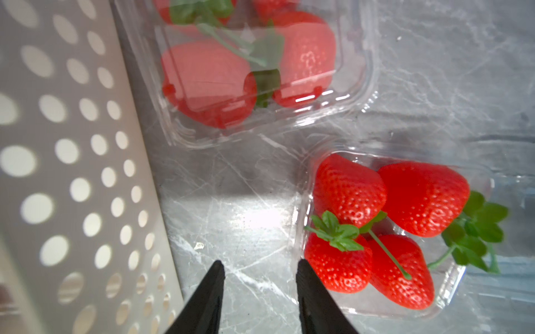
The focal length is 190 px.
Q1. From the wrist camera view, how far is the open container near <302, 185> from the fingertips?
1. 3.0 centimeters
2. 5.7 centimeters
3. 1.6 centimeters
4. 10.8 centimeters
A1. 2

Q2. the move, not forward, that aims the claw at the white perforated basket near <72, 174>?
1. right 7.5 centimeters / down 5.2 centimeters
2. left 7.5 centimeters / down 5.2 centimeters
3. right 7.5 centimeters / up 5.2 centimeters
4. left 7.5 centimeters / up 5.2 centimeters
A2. 4

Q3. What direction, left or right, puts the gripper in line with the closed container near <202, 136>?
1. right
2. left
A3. 2

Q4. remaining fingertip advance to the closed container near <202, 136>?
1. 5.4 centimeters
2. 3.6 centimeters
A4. 1

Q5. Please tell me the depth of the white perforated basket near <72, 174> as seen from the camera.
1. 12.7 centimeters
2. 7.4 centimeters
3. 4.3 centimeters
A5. 2

